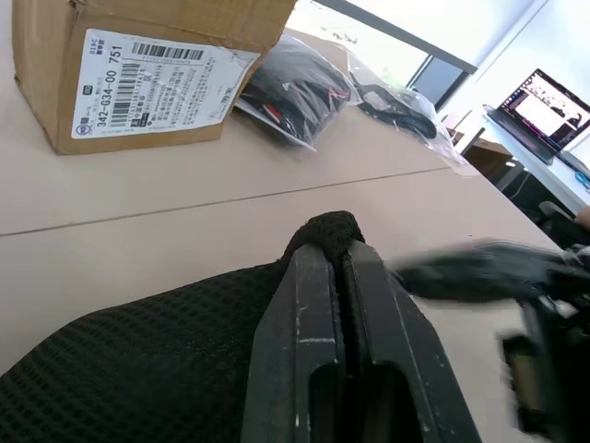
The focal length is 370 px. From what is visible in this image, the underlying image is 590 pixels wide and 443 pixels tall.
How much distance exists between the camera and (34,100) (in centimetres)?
22.2

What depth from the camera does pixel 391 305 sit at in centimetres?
6.8

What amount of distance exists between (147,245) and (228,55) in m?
0.14

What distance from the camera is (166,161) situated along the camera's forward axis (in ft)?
0.86

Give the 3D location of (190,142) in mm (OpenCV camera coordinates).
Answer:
(-82, -64, 289)

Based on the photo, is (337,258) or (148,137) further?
(148,137)

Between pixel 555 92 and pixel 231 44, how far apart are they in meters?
1.55

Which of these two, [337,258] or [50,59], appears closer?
[337,258]

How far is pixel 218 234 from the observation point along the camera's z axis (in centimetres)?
24.0

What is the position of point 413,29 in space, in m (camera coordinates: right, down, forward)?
(0.347, -0.563, 1.045)

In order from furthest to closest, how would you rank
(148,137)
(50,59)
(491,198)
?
(491,198)
(148,137)
(50,59)

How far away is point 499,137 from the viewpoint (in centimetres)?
132.9

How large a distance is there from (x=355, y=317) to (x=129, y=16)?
18.7 cm

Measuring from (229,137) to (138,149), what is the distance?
0.296ft

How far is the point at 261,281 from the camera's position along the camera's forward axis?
9.9 cm

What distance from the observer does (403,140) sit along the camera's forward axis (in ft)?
1.80

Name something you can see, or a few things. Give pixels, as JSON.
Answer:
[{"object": "black drawstring pouch", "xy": [139, 369]}]

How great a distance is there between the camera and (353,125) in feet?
1.61
